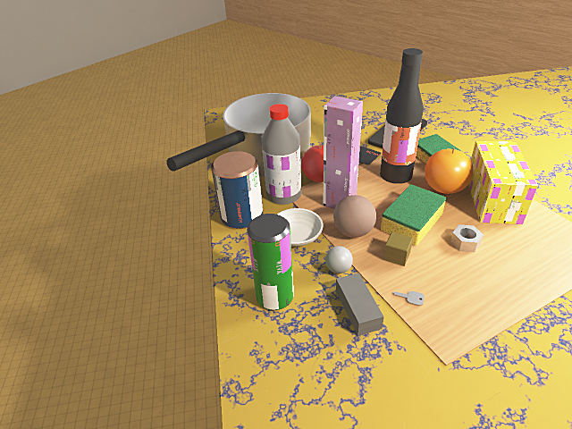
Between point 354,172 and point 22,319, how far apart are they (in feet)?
5.336

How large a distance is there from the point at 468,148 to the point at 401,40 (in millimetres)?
2945

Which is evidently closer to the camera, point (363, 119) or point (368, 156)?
point (368, 156)

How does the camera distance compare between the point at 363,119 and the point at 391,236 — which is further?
the point at 363,119

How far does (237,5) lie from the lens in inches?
180.00

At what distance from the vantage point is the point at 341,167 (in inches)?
27.64

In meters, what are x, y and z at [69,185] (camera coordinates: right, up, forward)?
(-1.209, 0.162, 2.468)

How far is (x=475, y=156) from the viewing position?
2.510 feet

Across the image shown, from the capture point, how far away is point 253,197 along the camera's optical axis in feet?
2.318

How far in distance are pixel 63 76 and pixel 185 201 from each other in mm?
2245

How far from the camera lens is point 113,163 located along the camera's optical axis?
262.8cm

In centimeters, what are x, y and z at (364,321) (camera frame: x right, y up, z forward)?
(9.8, -13.4, 55.3)

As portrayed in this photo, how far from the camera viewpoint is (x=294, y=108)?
0.918 metres

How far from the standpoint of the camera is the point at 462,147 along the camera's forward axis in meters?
0.903

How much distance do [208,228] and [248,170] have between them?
1.495m

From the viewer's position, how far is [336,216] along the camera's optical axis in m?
0.681

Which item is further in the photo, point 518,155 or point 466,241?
point 518,155
